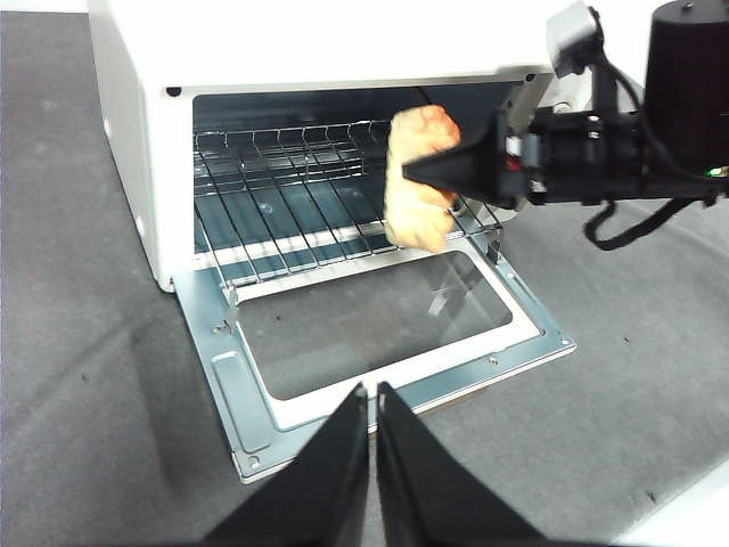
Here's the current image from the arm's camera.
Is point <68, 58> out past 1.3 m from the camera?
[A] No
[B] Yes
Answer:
A
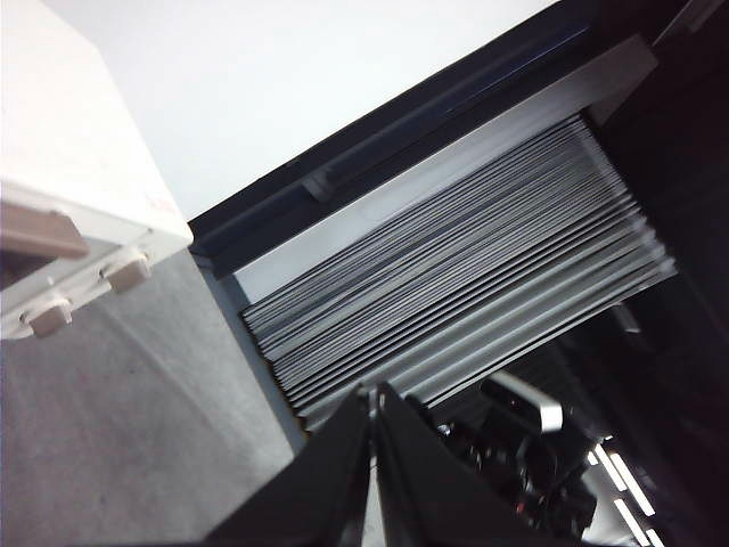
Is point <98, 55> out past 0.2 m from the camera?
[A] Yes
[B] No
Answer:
A
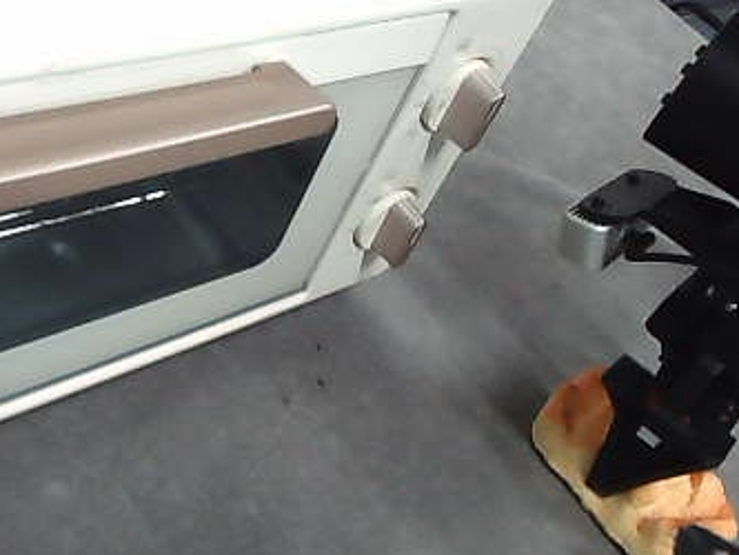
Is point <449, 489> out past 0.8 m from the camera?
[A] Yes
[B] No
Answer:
B
